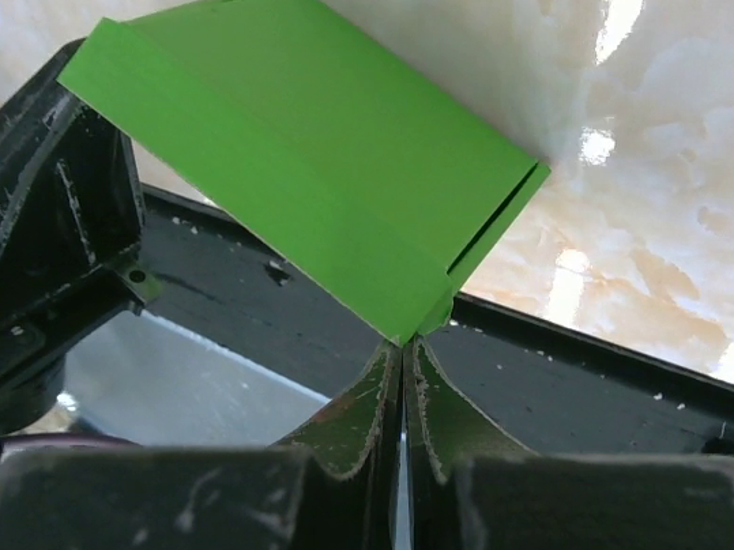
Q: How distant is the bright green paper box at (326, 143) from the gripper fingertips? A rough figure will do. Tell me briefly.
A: About 0.06 metres.
